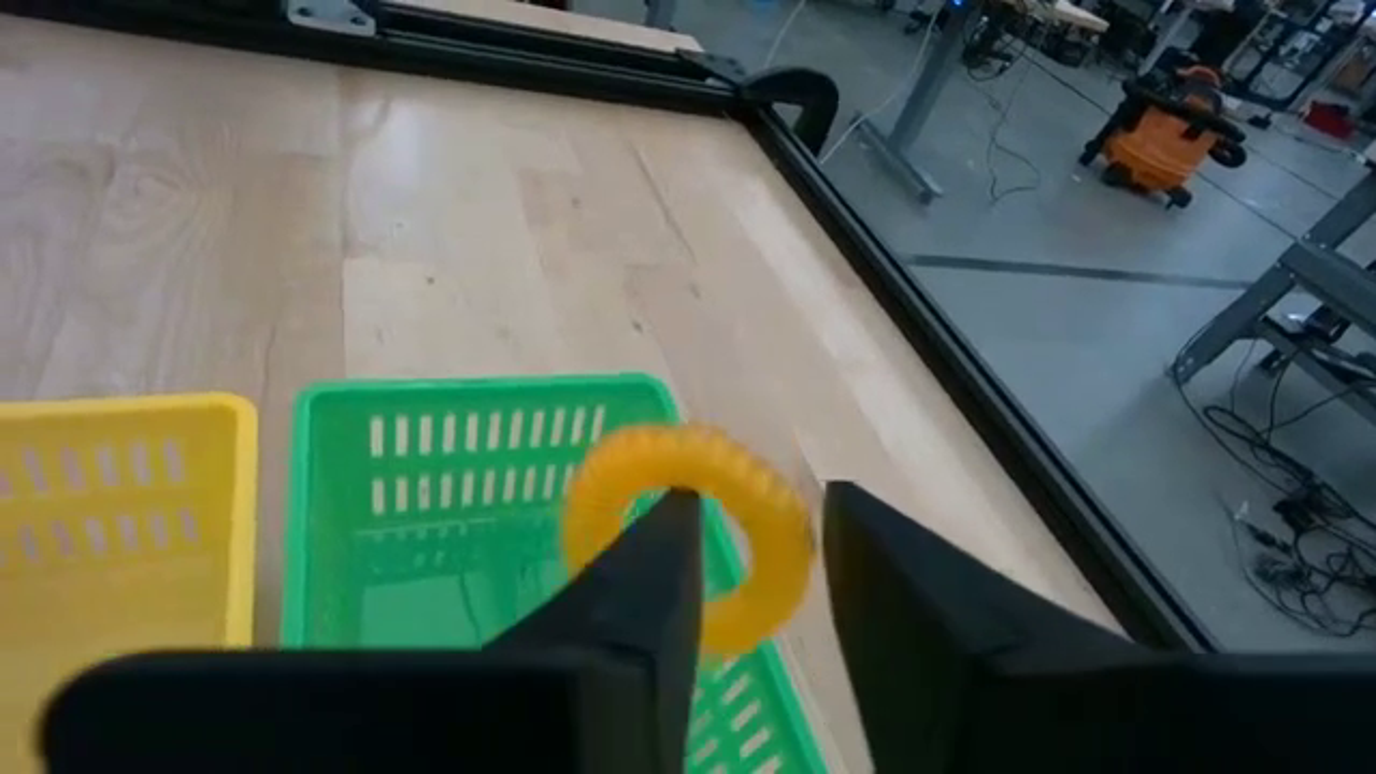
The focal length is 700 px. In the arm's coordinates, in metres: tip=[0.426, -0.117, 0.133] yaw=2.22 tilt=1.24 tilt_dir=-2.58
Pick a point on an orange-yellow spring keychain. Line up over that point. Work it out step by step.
Orange-yellow spring keychain: at (648, 459)
Going straight down, the gripper lands at: (761, 511)
Error right in the picture ≈ -0.020 m
Error up in the picture ≈ 0.002 m
Picture right, in the arm's axes = (cos(yaw), sin(yaw)) = (cos(2.22), sin(2.22)) = (-0.605, 0.797)
Picture up, in the arm's axes = (-sin(yaw), cos(yaw)) = (-0.797, -0.605)
Move = error right × picture right + error up × picture up = -0.020 × (-0.605, 0.797) + 0.002 × (-0.797, -0.605) = (0.011, -0.017) m
New position = tip + move = (0.426, -0.117) + (0.011, -0.017) = (0.437, -0.134) m
Distance to move = √(0.011² + (-0.017)²) = 0.02025 m
Lined up already (within 0.02 m)? 0.02025 ≥ 0.02, so no
